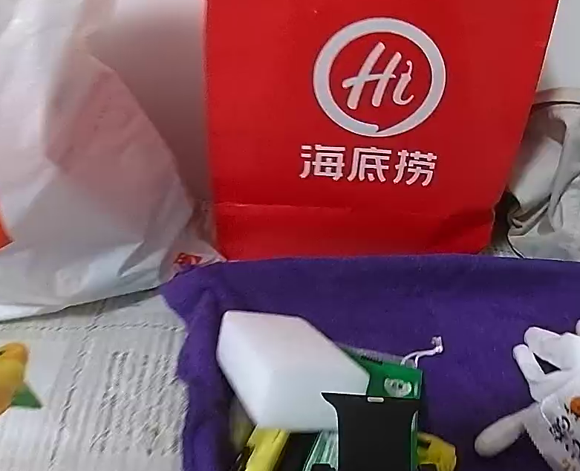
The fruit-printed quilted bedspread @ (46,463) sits 21.9 cm from the camera.
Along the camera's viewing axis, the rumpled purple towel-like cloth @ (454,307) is 32.1 cm out.
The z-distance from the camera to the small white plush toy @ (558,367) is 24.0 cm.
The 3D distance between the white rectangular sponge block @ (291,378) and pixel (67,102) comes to 19.2 cm.
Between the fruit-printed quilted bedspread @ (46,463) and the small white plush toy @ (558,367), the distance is 32.2 cm.
